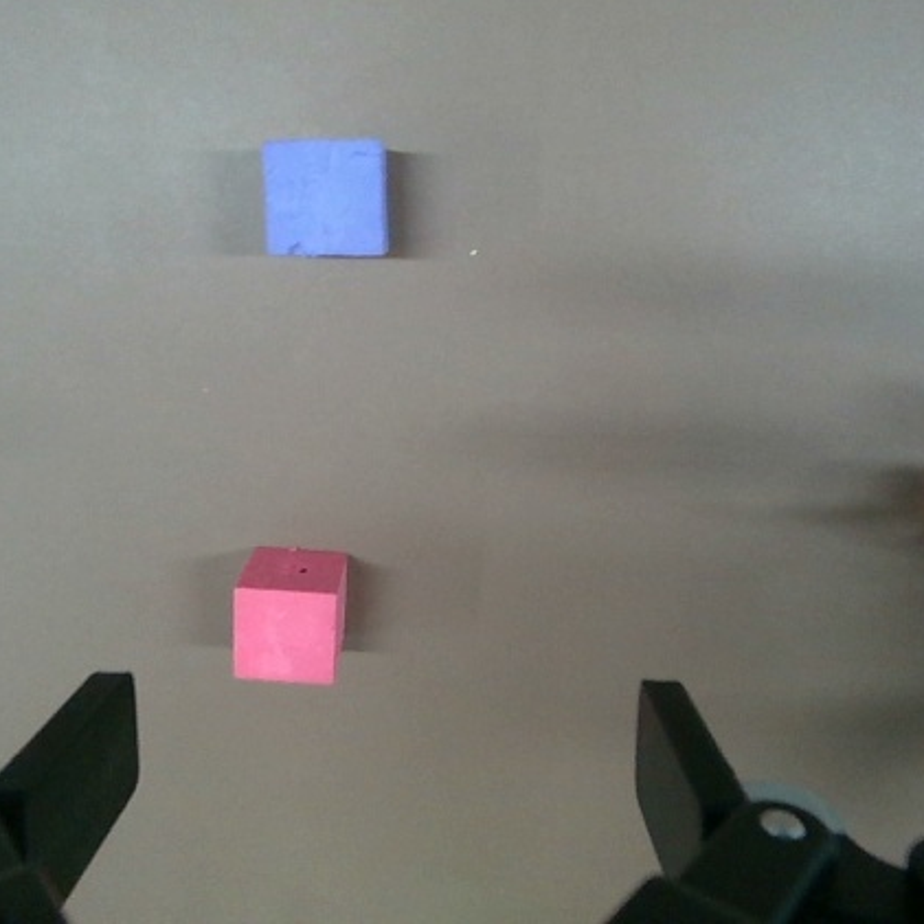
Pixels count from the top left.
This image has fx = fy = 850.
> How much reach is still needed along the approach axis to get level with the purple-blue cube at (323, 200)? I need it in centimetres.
29.2 cm
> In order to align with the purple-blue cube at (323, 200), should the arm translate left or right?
left
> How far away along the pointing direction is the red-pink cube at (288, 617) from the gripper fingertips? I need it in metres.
0.327 m
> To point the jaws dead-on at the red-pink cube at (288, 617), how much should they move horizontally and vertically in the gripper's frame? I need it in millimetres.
left: 80 mm, then down: 91 mm
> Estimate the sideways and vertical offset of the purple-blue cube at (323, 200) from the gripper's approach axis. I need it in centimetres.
left: 5.2 cm, then up: 14.4 cm
